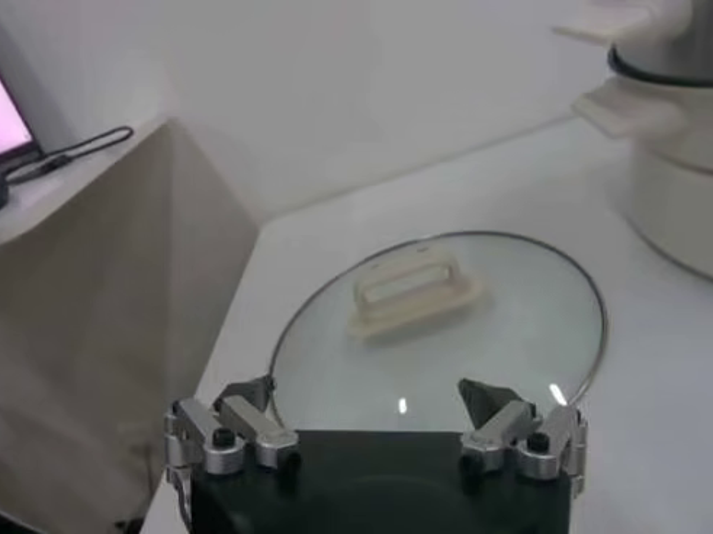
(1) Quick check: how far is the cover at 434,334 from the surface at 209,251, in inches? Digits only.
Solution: 19.2
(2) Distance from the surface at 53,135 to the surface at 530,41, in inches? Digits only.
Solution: 26.2
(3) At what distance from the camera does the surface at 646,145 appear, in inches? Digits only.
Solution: 13.2
